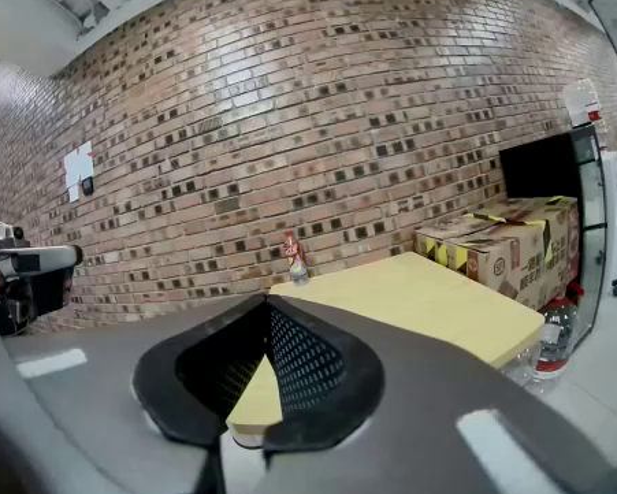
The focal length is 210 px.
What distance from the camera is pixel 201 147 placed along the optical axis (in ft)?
2.099

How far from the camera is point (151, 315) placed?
31.72 inches

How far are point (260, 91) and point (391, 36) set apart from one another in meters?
0.611

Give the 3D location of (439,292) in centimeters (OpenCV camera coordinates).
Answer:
(31.2, 11.6, 47.4)

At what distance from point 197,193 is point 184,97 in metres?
0.407

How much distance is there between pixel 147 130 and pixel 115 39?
689 millimetres

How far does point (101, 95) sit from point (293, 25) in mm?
1005

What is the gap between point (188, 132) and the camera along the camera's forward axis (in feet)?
2.030

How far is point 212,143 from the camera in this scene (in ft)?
2.097

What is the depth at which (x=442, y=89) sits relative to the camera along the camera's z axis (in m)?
0.627

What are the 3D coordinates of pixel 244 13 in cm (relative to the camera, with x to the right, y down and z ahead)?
(-22.9, -96.6, 48.5)

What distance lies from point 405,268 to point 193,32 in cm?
126.0

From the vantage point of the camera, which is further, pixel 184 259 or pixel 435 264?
pixel 184 259

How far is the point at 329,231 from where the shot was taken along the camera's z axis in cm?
74.7

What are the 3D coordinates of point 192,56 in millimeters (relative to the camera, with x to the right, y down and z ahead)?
(-459, -768, 525)

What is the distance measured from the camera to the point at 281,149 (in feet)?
2.177

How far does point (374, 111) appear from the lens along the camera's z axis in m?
0.643

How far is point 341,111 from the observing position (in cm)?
63.8

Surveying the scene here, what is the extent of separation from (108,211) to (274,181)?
81.2 cm
